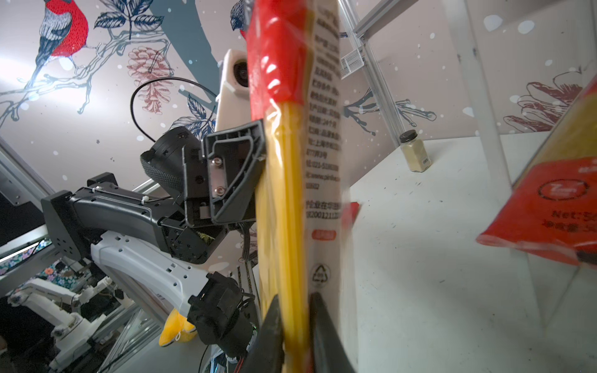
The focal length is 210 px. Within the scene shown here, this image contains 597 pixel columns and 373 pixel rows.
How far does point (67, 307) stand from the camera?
92.9 cm

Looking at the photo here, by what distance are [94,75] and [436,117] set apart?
1006 millimetres

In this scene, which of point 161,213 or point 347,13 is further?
point 347,13

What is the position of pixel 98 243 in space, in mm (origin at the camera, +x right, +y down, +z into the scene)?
(-326, 92, 342)

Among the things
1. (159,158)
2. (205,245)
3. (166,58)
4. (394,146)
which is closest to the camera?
(159,158)

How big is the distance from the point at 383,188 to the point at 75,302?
133.5 cm

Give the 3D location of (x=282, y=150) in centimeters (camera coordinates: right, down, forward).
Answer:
(-0.5, -1.1, 7.5)

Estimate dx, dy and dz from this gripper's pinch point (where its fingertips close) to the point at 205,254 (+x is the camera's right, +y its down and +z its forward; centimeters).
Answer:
(-11.4, 3.3, 16.9)

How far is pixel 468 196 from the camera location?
42.5 centimetres

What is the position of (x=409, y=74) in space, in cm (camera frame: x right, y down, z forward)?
(36.9, -33.4, 68.7)

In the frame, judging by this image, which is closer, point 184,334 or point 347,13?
point 184,334

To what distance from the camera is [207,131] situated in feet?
2.14

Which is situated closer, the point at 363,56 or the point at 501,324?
the point at 501,324

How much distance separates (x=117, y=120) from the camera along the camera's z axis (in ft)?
1.90

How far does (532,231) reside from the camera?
0.13 m

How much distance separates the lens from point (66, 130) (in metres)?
0.55

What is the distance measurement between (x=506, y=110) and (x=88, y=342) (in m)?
1.67

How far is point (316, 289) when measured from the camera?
0.284ft

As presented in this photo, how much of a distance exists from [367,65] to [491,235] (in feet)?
2.51

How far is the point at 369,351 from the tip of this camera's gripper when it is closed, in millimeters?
286

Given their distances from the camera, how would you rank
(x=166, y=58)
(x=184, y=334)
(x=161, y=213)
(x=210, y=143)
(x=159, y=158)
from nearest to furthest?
(x=210, y=143) < (x=159, y=158) < (x=161, y=213) < (x=184, y=334) < (x=166, y=58)

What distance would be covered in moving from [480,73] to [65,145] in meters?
0.84

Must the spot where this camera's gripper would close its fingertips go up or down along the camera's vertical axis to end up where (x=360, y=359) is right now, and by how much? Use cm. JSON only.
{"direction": "down", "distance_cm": 18.2}

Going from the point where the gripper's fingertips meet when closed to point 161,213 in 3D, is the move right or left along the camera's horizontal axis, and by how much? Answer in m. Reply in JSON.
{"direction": "left", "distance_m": 0.183}

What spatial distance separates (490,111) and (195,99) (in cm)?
68.4

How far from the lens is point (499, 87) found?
0.52 meters

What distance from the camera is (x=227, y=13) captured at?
2.079 feet
